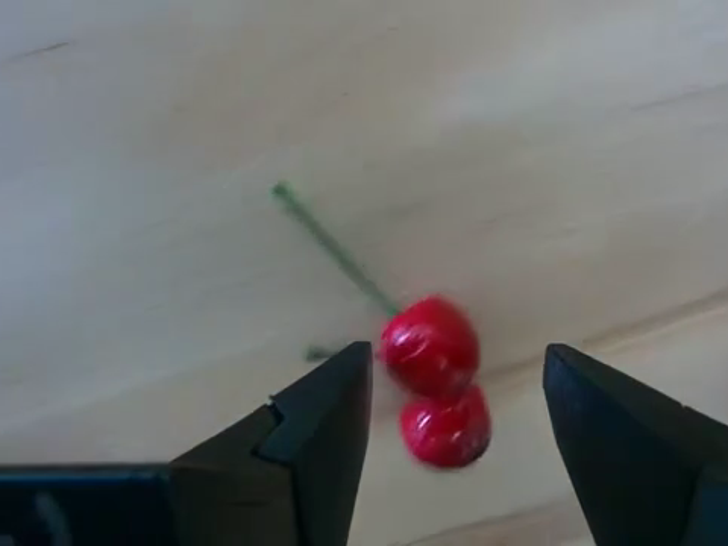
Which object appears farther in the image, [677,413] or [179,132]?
[179,132]

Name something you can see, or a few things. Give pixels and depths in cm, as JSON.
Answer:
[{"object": "cherries", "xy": [436, 385], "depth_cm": 11.2}]

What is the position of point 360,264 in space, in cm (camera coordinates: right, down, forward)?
(-0.1, -0.2, 12.0)

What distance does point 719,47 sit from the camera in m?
0.100

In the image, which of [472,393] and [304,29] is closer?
[304,29]

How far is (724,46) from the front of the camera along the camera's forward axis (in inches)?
3.94

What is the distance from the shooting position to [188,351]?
12.9 cm

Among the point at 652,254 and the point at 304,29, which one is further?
the point at 652,254

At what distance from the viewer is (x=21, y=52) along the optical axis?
0.101 metres

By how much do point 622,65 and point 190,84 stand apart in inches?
3.60

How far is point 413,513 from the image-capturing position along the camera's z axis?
155 mm

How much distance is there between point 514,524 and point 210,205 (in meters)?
0.138

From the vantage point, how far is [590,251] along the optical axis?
119 mm

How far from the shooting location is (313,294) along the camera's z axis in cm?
12.3

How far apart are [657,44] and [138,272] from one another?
0.417 ft

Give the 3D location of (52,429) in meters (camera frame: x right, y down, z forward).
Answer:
(-0.082, 0.042, 0.138)

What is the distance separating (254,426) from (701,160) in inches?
4.53

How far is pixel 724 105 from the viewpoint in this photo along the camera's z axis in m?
0.105
